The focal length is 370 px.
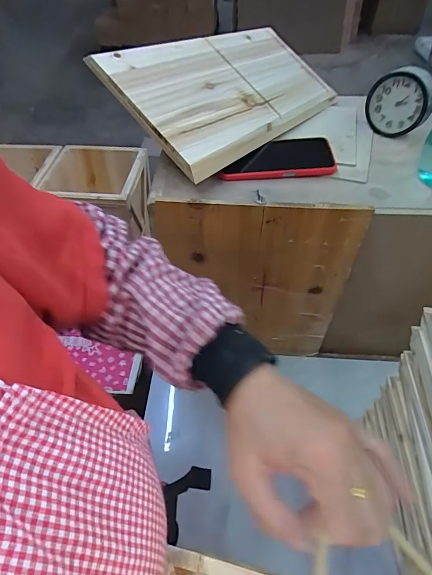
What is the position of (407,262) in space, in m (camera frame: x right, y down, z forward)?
(0.284, -0.038, 0.547)

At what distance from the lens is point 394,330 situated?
25.54 inches

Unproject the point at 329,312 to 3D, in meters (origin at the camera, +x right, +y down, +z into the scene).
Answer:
(0.197, 0.044, 0.640)

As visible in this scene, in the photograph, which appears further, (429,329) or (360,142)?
(360,142)

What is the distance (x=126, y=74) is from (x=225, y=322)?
1.333ft

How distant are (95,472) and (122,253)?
0.186 m

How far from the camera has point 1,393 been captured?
0.476ft

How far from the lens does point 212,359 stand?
0.285m

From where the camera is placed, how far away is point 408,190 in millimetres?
506

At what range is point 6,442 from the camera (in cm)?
14.3

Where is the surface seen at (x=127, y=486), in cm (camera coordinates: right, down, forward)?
(-4.4, 9.8, 18.2)

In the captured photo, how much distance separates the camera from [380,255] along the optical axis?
0.543m

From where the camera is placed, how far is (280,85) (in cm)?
59.6

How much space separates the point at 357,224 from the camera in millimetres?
487

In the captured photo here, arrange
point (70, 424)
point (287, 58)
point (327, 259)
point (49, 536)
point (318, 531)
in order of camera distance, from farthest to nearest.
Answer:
point (287, 58) → point (327, 259) → point (318, 531) → point (70, 424) → point (49, 536)

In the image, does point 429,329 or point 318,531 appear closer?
point 318,531

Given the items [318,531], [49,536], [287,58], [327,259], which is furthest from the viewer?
[287,58]

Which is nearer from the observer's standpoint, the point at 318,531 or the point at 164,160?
the point at 318,531

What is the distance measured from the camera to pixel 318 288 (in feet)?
1.935

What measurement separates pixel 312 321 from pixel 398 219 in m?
0.239

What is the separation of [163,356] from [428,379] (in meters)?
0.348

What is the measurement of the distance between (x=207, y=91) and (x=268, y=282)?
0.975ft
